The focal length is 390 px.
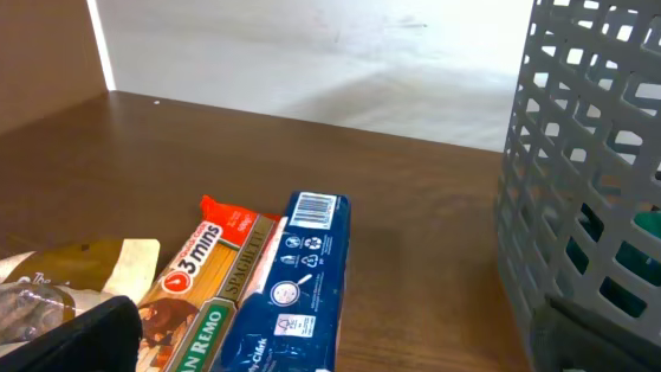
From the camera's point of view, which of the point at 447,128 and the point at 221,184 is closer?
the point at 221,184

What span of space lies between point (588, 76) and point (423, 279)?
21.1 cm

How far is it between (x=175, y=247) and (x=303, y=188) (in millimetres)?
157

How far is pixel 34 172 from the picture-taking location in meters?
0.462

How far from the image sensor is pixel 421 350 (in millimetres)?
282

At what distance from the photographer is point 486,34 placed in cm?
51.9

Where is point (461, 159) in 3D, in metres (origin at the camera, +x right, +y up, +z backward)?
(0.193, 0.039, -0.556)

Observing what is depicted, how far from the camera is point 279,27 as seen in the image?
0.585 metres

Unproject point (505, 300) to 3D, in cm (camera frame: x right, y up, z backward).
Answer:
(15.1, -9.9, -32.6)

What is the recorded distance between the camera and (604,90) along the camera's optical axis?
0.595 ft

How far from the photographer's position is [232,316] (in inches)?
10.32

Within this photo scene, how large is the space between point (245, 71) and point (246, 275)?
0.431 metres

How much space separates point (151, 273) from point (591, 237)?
0.937ft

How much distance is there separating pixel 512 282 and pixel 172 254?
0.977 ft

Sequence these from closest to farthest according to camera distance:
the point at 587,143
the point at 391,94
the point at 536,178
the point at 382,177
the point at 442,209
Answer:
the point at 587,143, the point at 536,178, the point at 442,209, the point at 382,177, the point at 391,94

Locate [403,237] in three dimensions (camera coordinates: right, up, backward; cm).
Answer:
(7.6, -5.3, -39.4)

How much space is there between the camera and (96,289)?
11.35 inches

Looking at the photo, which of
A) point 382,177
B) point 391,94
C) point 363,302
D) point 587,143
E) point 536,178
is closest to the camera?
point 587,143

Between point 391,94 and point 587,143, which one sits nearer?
point 587,143

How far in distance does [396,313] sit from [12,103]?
0.594 m

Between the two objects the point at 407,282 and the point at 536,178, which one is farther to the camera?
the point at 407,282

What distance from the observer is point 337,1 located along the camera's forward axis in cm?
54.7

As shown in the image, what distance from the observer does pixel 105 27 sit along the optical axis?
657mm
